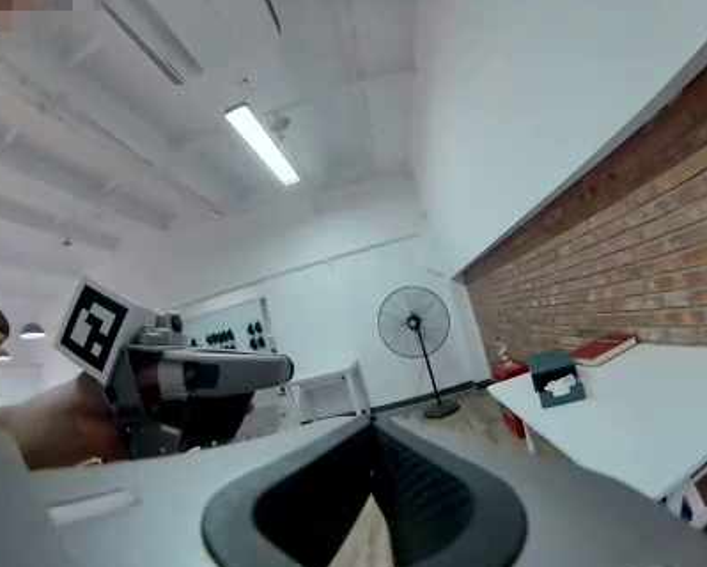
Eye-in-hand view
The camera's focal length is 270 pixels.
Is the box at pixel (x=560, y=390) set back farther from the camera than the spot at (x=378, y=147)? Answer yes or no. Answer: no
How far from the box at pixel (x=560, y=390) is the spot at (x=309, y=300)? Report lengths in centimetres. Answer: 325.6 cm
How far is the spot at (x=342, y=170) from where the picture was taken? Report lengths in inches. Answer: 141.5 in
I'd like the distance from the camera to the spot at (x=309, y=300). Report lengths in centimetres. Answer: 362.8 cm
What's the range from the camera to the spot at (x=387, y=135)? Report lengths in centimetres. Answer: 294.2 cm
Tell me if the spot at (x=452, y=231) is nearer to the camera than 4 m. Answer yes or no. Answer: yes
